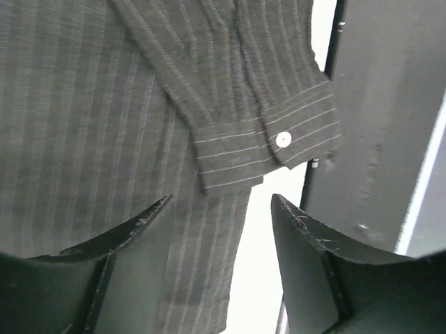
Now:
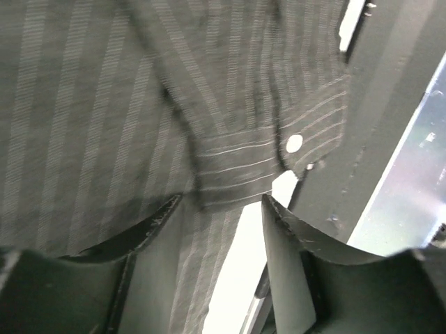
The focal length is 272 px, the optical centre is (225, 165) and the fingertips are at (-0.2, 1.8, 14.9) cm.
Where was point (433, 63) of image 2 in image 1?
[439, 65]
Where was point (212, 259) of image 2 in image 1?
[223, 238]
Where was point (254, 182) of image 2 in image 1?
[245, 167]
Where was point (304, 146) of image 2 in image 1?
[297, 143]
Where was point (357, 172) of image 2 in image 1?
[378, 176]
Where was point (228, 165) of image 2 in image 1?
[219, 150]
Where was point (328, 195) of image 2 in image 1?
[347, 198]
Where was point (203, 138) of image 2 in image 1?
[196, 128]
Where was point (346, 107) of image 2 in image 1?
[336, 109]
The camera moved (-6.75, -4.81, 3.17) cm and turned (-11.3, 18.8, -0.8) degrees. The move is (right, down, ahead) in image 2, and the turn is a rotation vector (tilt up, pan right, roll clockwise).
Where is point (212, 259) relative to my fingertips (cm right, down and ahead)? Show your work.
In image 1: (223, 238)
Lens distortion: small
Without the rotation = (223, 238) rotated by (11.3, -18.8, 0.8) degrees = (131, 184)
Shift in x = 131 - 212 = -81 px
Pixels from centre = 131 - 225 = -94 px
Depth = (focal length × move right - pixels from centre × move ahead) / shift = (272 × (-6.75) - (-94) × 3.17) / (-81) = (-1836 - (-297.98)) / (-81) = -1538.02 / (-81) = 19.0 cm
Right of the camera = (x - centre x) × depth / focal length = (212 - 225) × 19.0 / 272 = -0.9 cm
Down from the camera = (y - centre y) × depth / focal length = (259 - 165) × 19.0 / 272 = 6.6 cm
From the fingertips = (right, down, depth) - fingertips = (-0.9, 6.6, 19.0) - (-0.2, 1.8, 14.9) = (-0.7, 4.8, 4.1) cm
If I closed now, would that point be between the fingertips? no
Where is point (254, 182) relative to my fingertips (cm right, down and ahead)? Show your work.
In image 1: (245, 167)
Lens distortion: small
Without the rotation = (245, 167) rotated by (11.3, -18.8, 0.8) degrees = (154, 111)
Shift in x = 154 - 254 = -100 px
Pixels from centre = 154 - 225 = -71 px
Depth = (focal length × move right - pixels from centre × move ahead) / shift = (272 × (-6.75) - (-71) × 3.17) / (-100) = (-1836 - (-225.07)) / (-100) = -1610.93 / (-100) = 16.1 cm
Right of the camera = (x - centre x) × depth / focal length = (254 - 225) × 16.1 / 272 = 1.7 cm
Down from the camera = (y - centre y) × depth / focal length = (182 - 165) × 16.1 / 272 = 1.0 cm
From the fingertips = (right, down, depth) - fingertips = (1.7, 1.0, 16.1) - (-0.2, 1.8, 14.9) = (1.9, -0.8, 1.2) cm
If I closed now, would that point be between the fingertips? maybe
